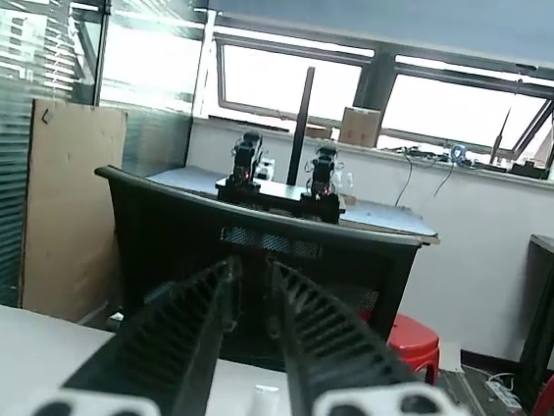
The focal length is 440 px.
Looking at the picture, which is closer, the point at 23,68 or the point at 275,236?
the point at 275,236

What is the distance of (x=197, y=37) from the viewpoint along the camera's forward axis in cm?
218.6

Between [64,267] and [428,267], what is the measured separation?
67.88 inches

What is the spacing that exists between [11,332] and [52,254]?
58.8 centimetres

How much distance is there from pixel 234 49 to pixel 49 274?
1.674 metres

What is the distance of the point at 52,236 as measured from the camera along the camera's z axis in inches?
43.92

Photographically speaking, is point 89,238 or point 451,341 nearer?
point 89,238

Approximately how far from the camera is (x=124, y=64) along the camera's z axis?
1.530 metres

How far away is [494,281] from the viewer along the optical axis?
7.342 ft

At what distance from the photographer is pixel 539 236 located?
7.094 ft

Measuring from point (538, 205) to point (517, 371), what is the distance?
809 mm

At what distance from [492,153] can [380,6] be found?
92.0cm

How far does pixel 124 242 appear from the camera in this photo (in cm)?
71.1

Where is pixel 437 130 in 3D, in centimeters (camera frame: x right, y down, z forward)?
(82.5, -39.7, 232.5)

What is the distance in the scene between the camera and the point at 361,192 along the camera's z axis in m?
2.286

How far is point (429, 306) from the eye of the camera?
2.304 meters

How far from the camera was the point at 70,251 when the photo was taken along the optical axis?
1205mm

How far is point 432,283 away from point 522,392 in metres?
0.612

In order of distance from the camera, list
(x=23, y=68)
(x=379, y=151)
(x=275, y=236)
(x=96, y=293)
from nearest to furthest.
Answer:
(x=275, y=236), (x=23, y=68), (x=96, y=293), (x=379, y=151)

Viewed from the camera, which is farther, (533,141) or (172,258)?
(533,141)

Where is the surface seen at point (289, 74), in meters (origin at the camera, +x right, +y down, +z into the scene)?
(0.068, -0.720, 2.379)

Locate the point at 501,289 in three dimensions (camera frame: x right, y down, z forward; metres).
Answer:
(1.088, 0.396, 2.239)

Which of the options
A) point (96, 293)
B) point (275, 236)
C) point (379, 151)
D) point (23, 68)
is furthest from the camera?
point (379, 151)
